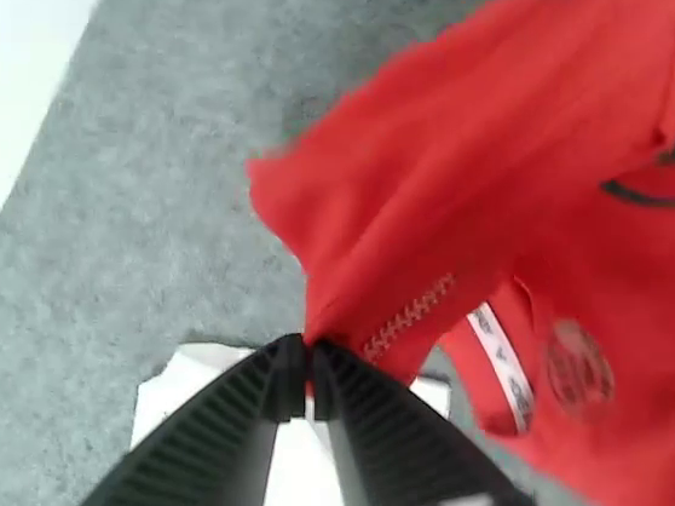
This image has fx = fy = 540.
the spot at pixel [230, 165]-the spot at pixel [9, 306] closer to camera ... spot at pixel [230, 165]
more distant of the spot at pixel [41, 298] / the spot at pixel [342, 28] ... spot at pixel [41, 298]
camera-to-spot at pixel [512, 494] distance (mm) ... 80
